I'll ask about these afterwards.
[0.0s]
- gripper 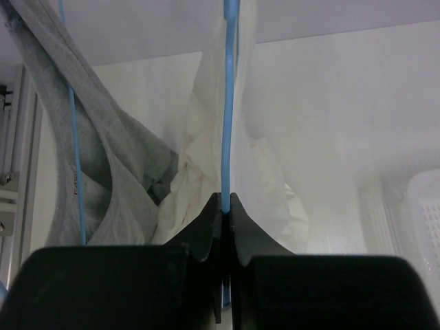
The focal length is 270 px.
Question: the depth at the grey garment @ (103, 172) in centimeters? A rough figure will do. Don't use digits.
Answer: thirty centimetres

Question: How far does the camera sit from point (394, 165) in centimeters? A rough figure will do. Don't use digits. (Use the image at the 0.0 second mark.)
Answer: fifty-one centimetres

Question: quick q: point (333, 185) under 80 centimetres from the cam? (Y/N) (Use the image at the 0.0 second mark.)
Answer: Y

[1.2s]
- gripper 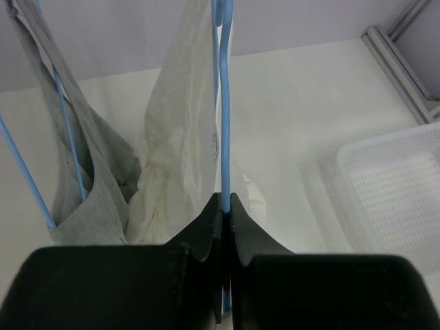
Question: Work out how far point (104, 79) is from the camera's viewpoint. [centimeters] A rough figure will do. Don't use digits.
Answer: sixty-four centimetres

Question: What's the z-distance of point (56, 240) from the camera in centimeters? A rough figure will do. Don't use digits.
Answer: eighteen centimetres

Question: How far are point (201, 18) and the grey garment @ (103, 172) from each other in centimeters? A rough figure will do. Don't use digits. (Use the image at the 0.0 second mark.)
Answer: thirty-seven centimetres

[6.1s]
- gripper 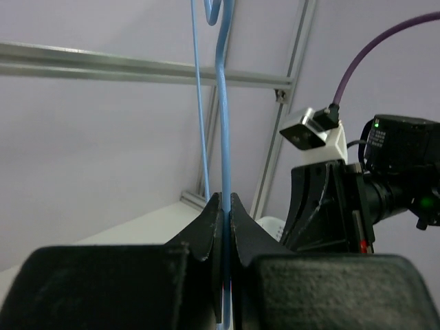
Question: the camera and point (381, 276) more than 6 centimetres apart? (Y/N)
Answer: N

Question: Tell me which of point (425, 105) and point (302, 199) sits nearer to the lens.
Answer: point (302, 199)

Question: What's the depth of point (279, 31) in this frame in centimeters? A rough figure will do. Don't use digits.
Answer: seventy-five centimetres

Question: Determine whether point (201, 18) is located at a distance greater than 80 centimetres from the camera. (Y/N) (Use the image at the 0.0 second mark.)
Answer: N

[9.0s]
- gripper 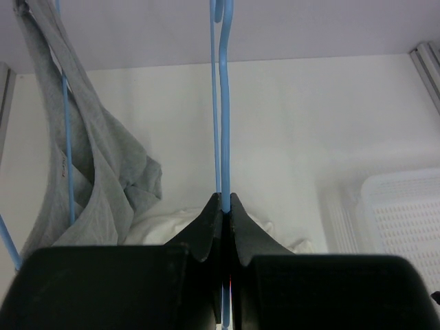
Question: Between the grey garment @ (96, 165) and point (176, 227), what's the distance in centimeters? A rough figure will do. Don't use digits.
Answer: twenty centimetres

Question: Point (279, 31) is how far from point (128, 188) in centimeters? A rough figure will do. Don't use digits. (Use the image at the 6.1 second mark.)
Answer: sixty-four centimetres

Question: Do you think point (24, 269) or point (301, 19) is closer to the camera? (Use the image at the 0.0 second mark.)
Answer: point (24, 269)

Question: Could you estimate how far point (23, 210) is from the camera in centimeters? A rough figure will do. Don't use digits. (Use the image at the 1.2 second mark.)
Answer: fifty-one centimetres

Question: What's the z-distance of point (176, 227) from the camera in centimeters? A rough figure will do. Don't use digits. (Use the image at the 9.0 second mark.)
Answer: forty-seven centimetres

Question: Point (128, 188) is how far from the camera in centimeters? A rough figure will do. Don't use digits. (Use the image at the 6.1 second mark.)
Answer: eighty-one centimetres

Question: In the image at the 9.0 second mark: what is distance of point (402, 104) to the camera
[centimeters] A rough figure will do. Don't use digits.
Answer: sixty-five centimetres

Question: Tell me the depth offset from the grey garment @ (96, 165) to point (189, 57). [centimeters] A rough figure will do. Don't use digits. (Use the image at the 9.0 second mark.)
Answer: thirty-one centimetres

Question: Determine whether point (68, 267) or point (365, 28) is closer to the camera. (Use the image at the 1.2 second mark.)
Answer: point (68, 267)

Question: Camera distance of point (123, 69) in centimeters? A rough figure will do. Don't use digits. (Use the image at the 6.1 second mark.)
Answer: thirty-three centimetres

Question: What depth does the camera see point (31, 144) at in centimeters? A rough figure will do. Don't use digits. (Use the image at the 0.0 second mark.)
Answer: fifty-five centimetres

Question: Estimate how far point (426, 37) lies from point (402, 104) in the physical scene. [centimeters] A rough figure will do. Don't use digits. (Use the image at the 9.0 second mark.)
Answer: eighteen centimetres

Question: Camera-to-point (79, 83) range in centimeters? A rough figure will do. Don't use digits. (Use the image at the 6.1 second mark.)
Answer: fifty-nine centimetres

